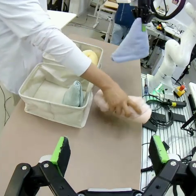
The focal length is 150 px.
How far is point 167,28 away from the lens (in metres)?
2.001

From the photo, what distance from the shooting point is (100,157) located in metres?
0.548

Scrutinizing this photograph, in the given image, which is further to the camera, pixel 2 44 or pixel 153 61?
pixel 153 61

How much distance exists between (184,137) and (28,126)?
940 millimetres

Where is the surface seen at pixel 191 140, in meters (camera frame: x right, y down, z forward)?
(0.646, 0.294, 0.851)

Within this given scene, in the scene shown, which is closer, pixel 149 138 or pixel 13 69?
pixel 13 69

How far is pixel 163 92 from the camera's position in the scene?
1048mm

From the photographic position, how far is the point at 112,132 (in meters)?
0.629

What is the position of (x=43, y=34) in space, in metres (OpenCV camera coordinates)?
(-0.194, -0.221, 0.465)

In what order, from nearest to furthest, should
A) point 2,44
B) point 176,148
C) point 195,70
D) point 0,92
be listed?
point 2,44
point 176,148
point 0,92
point 195,70

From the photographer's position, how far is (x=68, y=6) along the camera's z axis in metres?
3.610

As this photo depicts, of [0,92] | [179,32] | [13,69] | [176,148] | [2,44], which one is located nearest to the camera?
[2,44]

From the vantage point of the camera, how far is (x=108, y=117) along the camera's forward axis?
67.8 cm

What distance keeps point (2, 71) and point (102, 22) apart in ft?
12.448

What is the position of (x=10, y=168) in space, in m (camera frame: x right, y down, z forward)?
(-0.330, 0.261, 0.438)

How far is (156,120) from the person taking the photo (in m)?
0.890

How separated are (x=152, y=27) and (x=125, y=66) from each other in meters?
1.535

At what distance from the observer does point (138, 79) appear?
0.908 m

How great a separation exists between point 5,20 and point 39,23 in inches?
5.72

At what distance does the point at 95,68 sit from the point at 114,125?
0.274 meters

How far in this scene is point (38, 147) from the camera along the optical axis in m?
0.521

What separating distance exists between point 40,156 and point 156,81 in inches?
36.17
